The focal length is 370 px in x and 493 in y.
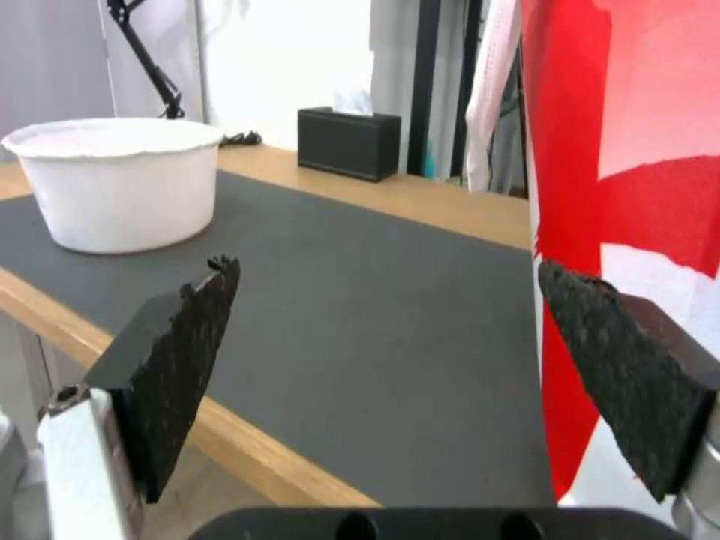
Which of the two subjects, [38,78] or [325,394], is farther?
[38,78]

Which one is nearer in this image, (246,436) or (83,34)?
(246,436)

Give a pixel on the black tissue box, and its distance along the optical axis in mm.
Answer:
(349, 142), 759 mm

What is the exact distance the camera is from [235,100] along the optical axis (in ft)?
3.35

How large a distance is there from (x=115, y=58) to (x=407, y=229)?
1089mm

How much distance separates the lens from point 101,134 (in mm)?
522

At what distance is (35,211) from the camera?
1.678 feet

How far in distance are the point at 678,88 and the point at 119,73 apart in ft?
4.51

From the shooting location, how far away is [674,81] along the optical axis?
5.39 inches

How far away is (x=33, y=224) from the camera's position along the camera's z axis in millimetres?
477

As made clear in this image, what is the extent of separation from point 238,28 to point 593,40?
99.3cm

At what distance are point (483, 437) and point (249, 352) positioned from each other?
0.19 meters

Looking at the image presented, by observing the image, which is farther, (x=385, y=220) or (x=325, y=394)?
(x=385, y=220)

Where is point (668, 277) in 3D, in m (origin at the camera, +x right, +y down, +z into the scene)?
(0.118, 0.002, 0.139)

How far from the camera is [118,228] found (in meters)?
0.41

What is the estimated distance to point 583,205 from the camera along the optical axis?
6.74 inches

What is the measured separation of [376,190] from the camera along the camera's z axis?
71.8cm

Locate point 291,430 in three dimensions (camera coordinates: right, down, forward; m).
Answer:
(-0.048, 0.082, 0.251)
